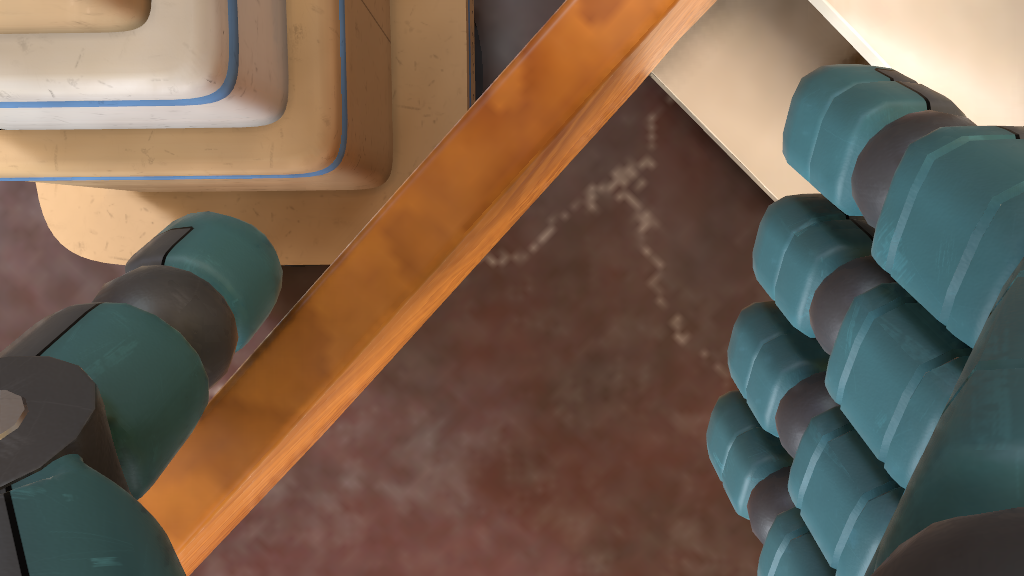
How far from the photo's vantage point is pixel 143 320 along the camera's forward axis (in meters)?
0.131

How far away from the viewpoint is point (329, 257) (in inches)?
33.91

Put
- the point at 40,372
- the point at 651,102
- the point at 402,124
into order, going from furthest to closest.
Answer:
the point at 651,102 > the point at 402,124 > the point at 40,372

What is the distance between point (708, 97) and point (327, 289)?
83.2 cm

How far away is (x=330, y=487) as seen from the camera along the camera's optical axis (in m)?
1.087

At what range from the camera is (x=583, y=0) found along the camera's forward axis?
17.1 cm

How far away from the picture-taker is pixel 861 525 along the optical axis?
0.128 metres

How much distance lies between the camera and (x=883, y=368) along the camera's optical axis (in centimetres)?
12.0

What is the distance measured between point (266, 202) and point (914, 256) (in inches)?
32.52

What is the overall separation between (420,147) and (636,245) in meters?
0.363

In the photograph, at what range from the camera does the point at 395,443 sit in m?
1.081

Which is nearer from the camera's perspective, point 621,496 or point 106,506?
point 106,506

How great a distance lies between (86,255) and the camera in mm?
862

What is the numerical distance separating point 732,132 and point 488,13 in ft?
1.236

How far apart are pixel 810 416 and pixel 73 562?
12.9 cm

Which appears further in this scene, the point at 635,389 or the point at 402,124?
the point at 635,389

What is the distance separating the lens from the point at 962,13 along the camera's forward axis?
55.1 centimetres

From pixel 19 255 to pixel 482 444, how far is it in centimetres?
72.1

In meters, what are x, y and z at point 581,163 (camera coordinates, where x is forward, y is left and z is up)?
(1.046, -0.098, 0.176)

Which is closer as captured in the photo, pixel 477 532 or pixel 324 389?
pixel 324 389

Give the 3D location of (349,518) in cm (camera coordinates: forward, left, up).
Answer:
(109.1, 24.0, -34.1)

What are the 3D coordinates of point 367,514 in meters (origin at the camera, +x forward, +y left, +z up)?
(1.090, 0.213, -0.334)

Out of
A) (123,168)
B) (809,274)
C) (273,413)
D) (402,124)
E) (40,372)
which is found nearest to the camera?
(40,372)
